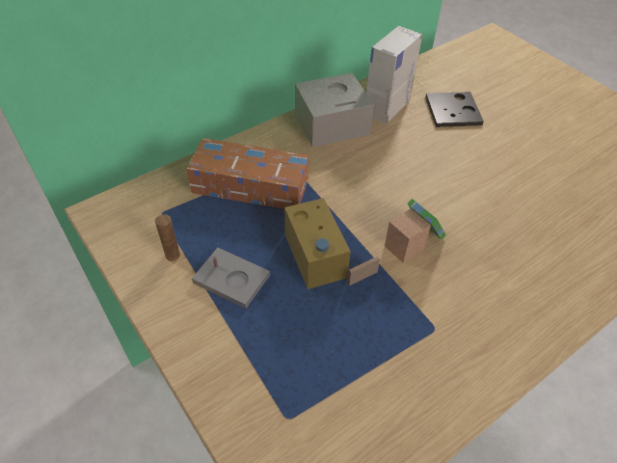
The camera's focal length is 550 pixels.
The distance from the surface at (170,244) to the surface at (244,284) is 12.9 cm.
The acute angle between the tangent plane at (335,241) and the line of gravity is 90 deg.
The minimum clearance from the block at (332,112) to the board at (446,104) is 13.6 cm.
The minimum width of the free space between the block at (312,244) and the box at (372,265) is 0.8 cm.
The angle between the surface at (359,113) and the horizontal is 89 deg.
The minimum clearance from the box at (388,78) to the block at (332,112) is 1.3 cm.
